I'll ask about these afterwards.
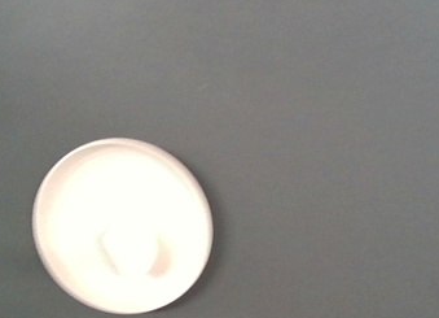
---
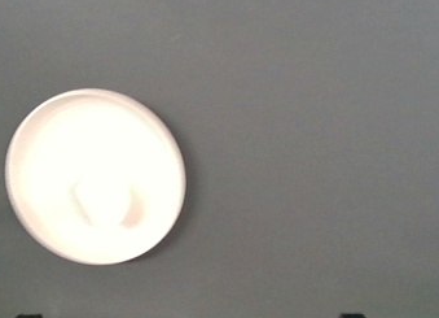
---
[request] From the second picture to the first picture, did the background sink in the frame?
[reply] yes
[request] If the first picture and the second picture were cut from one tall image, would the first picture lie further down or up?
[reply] up
